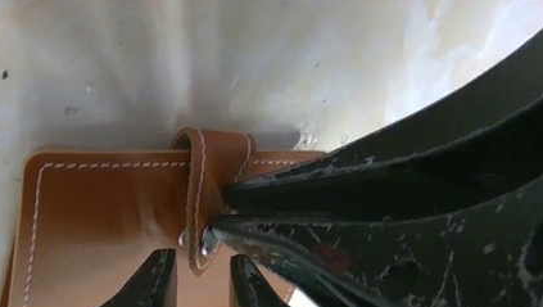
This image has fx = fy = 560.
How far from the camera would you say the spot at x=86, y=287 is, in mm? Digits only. 149
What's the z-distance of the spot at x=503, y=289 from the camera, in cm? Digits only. 6.8
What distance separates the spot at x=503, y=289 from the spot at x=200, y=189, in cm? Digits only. 9.6
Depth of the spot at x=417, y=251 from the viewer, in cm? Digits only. 9.2
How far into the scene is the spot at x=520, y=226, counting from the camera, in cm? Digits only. 7.1
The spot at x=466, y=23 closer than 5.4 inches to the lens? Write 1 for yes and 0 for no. 0
